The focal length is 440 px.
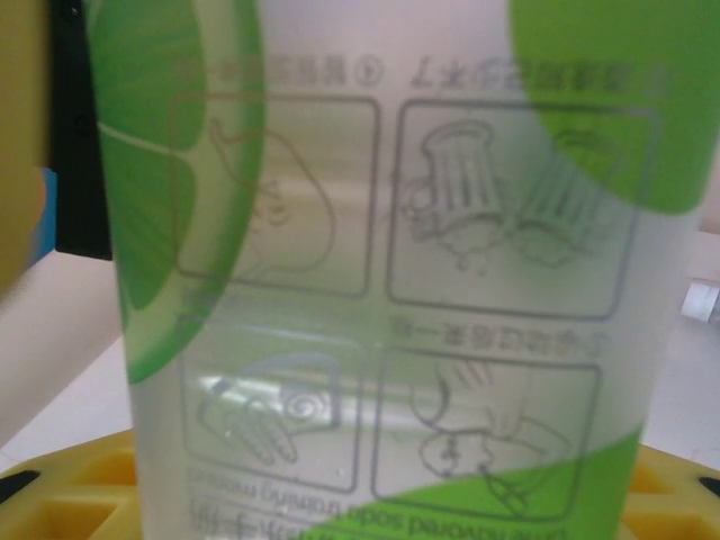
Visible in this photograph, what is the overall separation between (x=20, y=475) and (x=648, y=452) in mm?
96

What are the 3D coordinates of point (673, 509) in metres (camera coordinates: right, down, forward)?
(0.041, 0.031, 0.058)

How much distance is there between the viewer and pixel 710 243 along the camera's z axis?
1.477 ft

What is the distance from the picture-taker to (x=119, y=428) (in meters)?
0.508

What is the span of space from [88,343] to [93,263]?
0.123 metres

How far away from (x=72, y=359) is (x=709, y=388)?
29.85 inches

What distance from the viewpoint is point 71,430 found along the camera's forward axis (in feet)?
1.726

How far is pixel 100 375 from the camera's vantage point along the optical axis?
1.892ft

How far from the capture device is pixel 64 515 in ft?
0.195

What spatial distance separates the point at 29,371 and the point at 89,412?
136mm

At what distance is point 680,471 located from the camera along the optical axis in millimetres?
64

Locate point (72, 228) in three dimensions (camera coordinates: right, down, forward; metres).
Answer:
(-0.069, -0.010, 0.106)

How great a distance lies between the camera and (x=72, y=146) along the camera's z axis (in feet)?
0.336

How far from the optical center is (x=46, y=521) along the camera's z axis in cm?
5.7

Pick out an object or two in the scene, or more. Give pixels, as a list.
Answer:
- bottle [381, 282]
